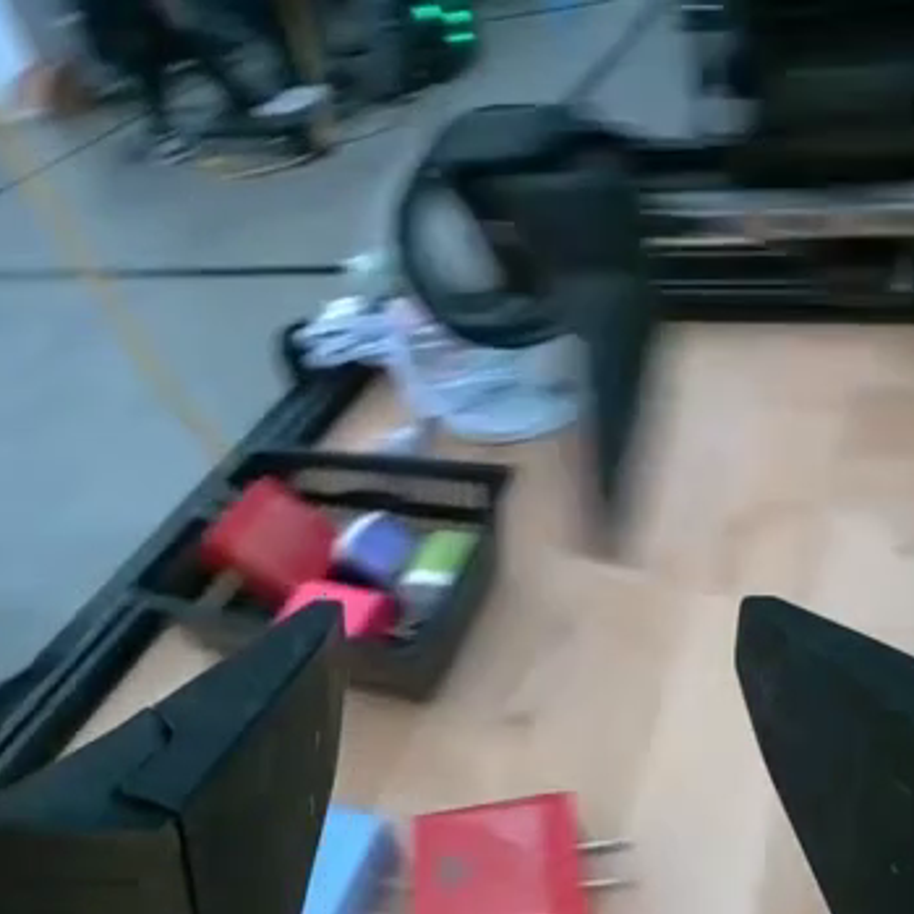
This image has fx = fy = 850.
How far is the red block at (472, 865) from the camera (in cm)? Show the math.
True span ≈ 5.6 cm
Edges: (411, 865), (583, 865)
Span in the image = 583 − 411 = 172 px
Depth = focal length × true span ÷ span in the image = 850 × 5.6 ÷ 172 = 27.7 cm
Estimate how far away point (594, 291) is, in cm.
17.9
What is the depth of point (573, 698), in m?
0.344
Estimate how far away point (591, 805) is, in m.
0.307
